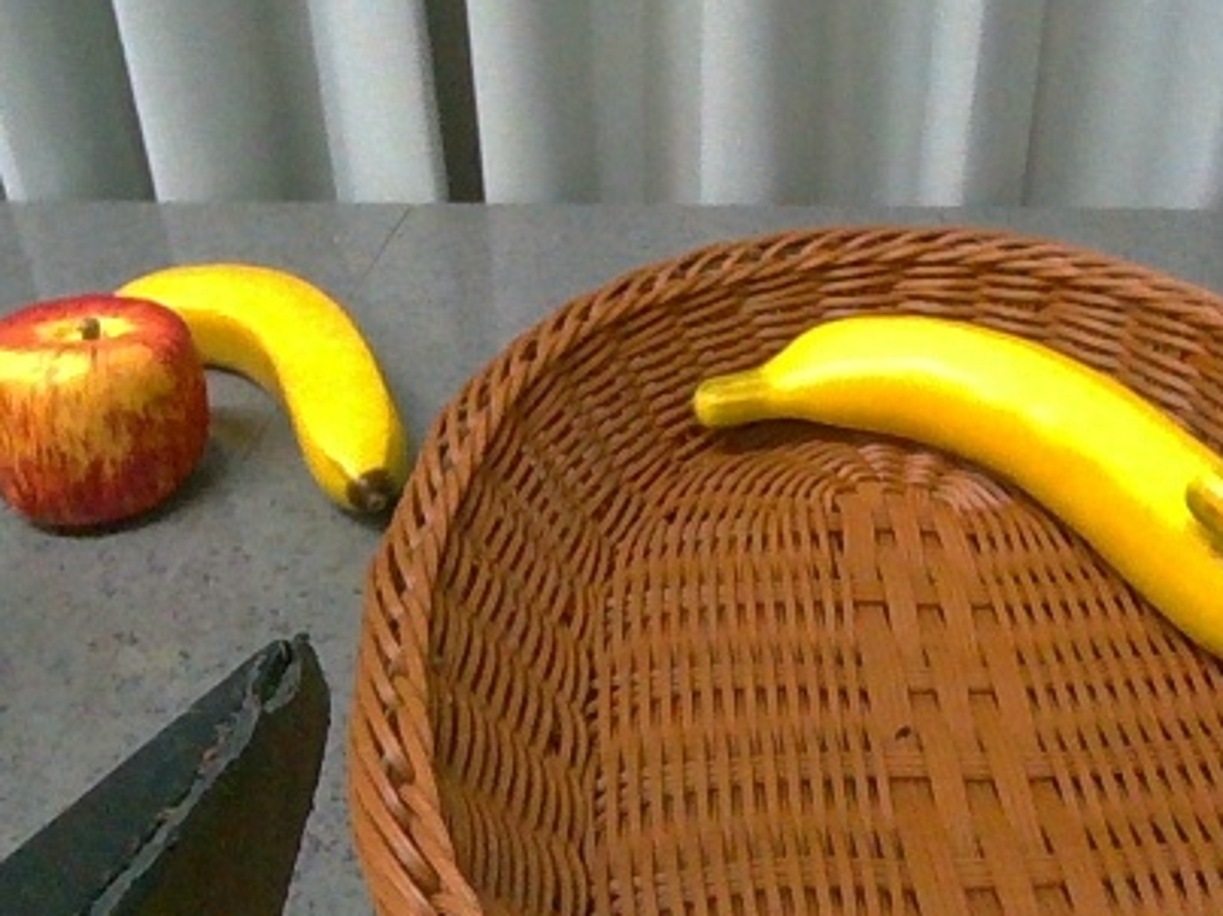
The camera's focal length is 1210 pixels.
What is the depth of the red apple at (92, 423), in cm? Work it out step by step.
Real size: about 7.0 cm
Opposite edges: (70, 299), (110, 520)
Apparent size = sqrt((110 - 70)^2 + (520 - 299)^2) = 225 px
Depth = focal length * real size / apparent size = 1210 * 7.0 / 225 = 37.6 cm
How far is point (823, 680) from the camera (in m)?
0.30
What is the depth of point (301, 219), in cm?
60.2
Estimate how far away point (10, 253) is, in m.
0.57
